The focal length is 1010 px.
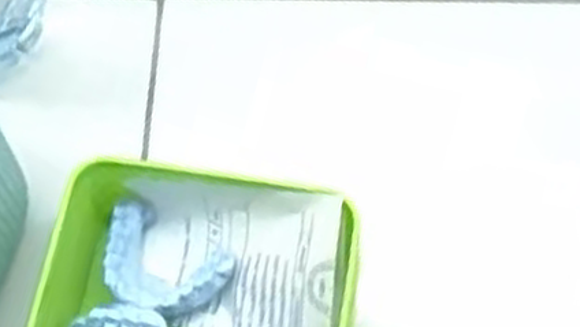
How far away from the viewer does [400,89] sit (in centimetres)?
54.1

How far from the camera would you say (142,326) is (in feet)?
1.442

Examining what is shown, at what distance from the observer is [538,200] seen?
0.506m

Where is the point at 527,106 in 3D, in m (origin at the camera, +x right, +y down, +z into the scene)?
(0.125, -0.030, 0.530)

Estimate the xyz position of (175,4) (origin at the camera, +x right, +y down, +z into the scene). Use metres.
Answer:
(-0.061, -0.086, 0.554)

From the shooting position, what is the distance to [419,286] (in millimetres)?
496

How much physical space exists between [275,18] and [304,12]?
0.053 ft

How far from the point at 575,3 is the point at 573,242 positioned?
139 millimetres

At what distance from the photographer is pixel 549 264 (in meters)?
0.492

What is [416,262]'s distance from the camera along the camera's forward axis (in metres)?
0.503

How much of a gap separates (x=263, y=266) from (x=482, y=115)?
0.152 metres

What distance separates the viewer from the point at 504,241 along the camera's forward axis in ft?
1.650

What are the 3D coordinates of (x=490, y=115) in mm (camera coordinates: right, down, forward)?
(106, -25, 532)

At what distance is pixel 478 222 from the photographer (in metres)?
0.510

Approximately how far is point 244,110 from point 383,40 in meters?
0.085

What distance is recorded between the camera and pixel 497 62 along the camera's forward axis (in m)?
0.540
